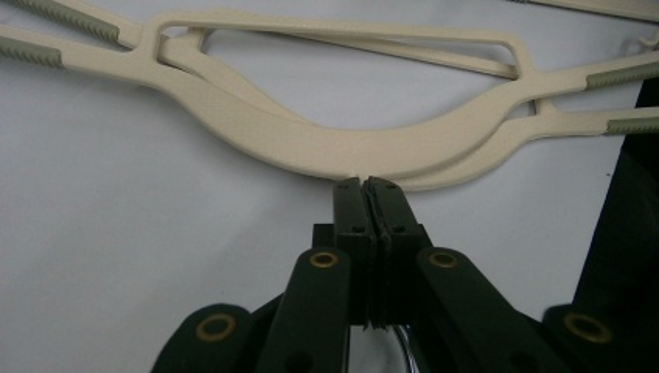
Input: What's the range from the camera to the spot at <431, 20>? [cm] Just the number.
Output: 15.7
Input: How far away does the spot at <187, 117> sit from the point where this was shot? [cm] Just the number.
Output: 12.4
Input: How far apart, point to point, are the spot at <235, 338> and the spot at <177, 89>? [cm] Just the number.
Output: 9.5
